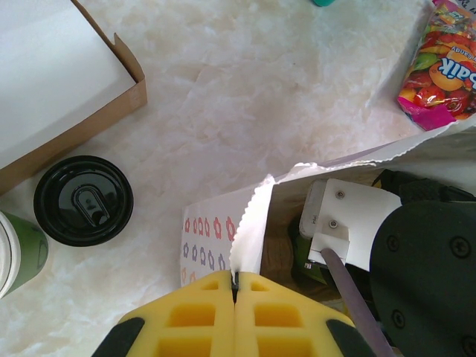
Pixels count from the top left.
The gripper's remaining advance to be level with the pale green cup at pixel [18, 253] is 9.8 cm.
To land the fingertips on the open cardboard box at pixel [67, 97], translate the gripper 18.0 cm to the left, 1.6 cm up and 24.7 cm forward.
The lateral shift required before the jaws line up with the pale green cup at pixel [18, 253] is 15.9 cm to the left.
